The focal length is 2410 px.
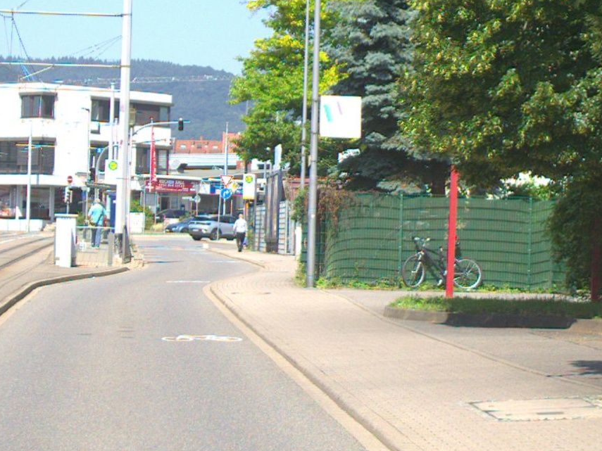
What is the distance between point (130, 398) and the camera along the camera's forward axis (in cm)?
1969

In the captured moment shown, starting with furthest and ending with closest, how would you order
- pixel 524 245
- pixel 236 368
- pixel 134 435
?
1. pixel 524 245
2. pixel 236 368
3. pixel 134 435

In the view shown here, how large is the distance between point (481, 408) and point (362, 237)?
28992mm

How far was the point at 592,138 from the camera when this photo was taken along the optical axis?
31805 millimetres

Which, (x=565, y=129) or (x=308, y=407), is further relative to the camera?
(x=565, y=129)

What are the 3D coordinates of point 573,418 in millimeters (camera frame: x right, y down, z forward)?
(1951, 1376, 17422)

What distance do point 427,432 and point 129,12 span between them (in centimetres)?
5642

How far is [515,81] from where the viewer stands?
2977 cm

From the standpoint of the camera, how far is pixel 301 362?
24.6m

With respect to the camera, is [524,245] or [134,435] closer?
[134,435]

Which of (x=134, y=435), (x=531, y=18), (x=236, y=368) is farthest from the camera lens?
(x=531, y=18)

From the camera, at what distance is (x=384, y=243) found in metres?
47.4

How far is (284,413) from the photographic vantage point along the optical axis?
18611mm

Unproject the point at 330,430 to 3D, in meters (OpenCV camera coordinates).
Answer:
(0.21, 1.45, 17.23)

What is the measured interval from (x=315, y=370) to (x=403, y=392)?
3386 mm

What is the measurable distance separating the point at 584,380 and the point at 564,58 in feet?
30.6

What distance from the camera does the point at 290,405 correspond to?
19.3 m

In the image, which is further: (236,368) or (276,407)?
(236,368)

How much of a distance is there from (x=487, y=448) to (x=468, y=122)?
574 inches

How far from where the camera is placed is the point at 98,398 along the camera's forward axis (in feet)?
64.5

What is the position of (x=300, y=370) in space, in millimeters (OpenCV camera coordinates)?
(-8, 1403, 23530)

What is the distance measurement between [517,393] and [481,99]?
1115 centimetres

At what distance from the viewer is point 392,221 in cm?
4736
